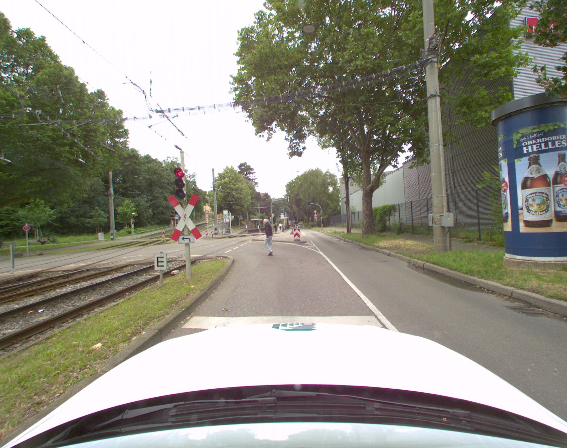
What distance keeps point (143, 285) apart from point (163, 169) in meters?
73.0

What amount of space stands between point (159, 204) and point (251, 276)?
211ft

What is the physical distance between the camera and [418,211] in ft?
63.4

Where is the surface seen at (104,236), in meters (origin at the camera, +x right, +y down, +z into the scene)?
(-31.15, 2.16, 47.86)

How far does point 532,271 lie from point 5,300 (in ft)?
43.1

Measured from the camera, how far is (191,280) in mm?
7136

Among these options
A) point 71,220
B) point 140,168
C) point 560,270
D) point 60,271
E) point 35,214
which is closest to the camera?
point 560,270

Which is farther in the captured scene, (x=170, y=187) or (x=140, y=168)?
(x=170, y=187)

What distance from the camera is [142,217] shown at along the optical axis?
58732 millimetres

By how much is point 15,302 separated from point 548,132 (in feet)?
45.9

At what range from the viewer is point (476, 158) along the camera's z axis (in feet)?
55.6

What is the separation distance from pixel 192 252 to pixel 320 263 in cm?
1000

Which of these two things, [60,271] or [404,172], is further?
[404,172]

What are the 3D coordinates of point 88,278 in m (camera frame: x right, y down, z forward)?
(-7.33, 2.03, 10.34)

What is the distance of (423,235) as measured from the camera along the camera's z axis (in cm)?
1866

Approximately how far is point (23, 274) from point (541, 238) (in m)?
18.0

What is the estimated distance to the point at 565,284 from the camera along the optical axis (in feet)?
16.2

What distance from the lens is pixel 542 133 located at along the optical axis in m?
6.21

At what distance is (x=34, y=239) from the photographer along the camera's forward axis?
40.2 metres

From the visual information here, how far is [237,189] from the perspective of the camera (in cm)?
5837

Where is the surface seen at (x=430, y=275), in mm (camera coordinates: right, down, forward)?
(4203, 1462, 7601)

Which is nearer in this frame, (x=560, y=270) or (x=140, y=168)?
(x=560, y=270)

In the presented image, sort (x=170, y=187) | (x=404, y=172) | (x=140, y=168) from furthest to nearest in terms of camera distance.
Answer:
(x=170, y=187)
(x=140, y=168)
(x=404, y=172)
